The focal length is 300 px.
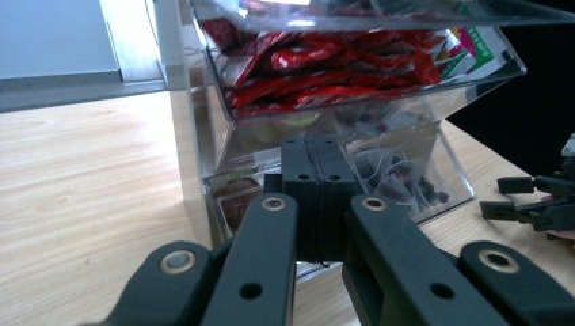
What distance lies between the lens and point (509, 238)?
0.378m

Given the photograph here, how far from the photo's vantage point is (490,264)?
0.189ft

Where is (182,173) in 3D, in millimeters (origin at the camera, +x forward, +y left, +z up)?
(309, 111, -10)

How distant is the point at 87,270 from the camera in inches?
10.77

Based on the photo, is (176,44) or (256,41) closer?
(256,41)

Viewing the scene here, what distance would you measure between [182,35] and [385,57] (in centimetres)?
11.2

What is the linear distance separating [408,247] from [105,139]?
0.449 meters

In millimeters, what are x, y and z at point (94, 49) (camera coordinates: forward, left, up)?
(1533, 1016, 597)

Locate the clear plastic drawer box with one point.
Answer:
(421, 143)

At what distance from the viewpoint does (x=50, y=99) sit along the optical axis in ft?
4.741

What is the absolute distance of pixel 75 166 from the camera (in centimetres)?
36.4

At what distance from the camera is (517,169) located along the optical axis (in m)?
0.500

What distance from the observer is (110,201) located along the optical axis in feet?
1.095

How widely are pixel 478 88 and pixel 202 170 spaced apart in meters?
0.223

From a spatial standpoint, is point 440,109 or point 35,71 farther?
point 35,71

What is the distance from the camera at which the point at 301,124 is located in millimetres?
165

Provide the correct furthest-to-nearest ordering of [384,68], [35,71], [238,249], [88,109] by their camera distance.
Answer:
[35,71], [88,109], [384,68], [238,249]

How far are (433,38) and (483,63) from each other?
107mm
